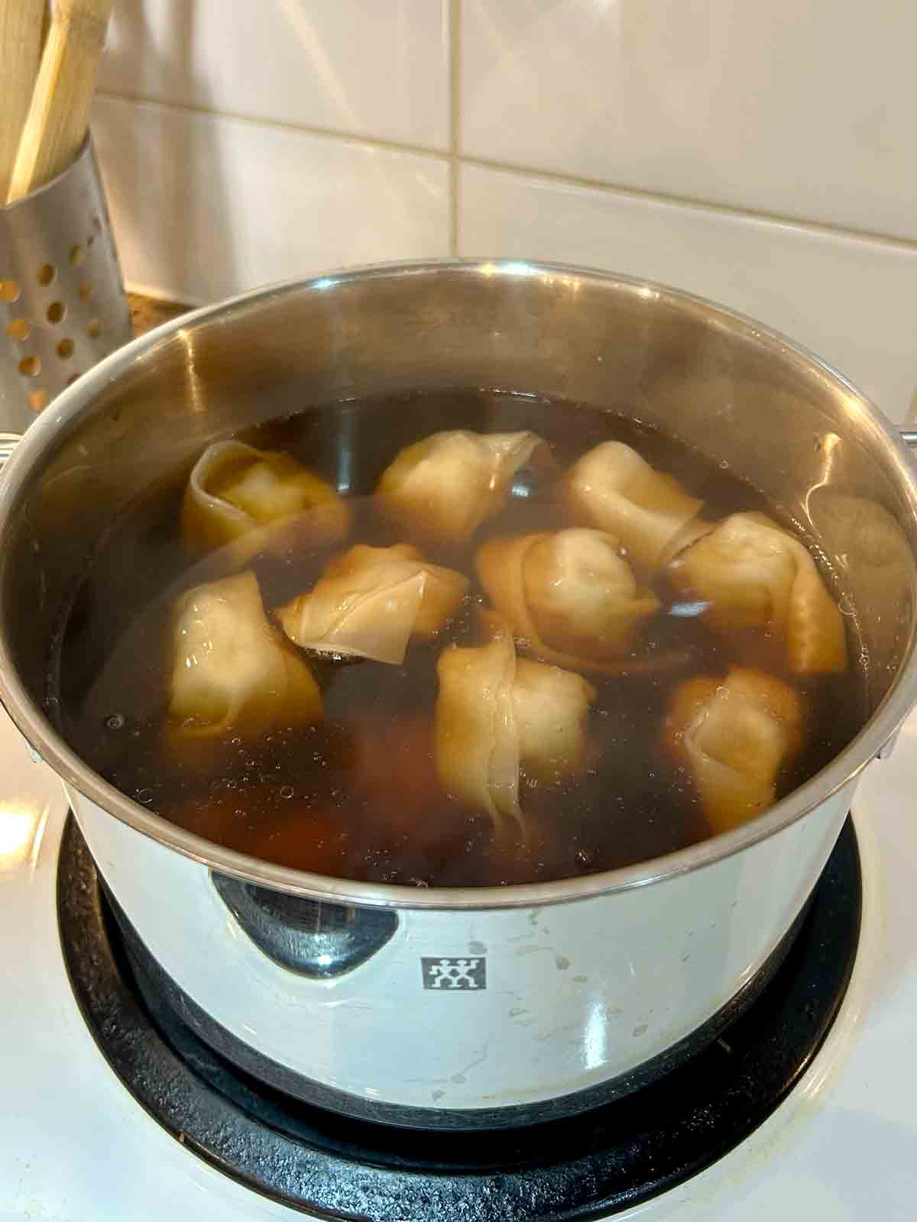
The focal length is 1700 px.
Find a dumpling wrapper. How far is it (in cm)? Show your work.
Position in the image: (505, 724)
Edges: (498, 838), (507, 628)
Size in the image = sqrt((507 - 498)^2 + (838 - 628)^2) = 210 px
True size ≈ 5.8 cm
Depth = focal length * true size / size in the image = 1700 * 5.8 / 210 = 47.0 cm
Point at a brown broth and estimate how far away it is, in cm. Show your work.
Position in the image: (389, 710)
Edges: (59, 667), (860, 698)
Size in the image = sqrt((860 - 59)^2 + (698 - 667)^2) = 802 px
True size ≈ 21.9 cm
Depth = focal length * true size / size in the image = 1700 * 21.9 / 802 = 46.4 cm
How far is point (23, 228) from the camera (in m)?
0.527
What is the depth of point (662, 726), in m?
0.465
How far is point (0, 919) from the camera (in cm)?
45.7
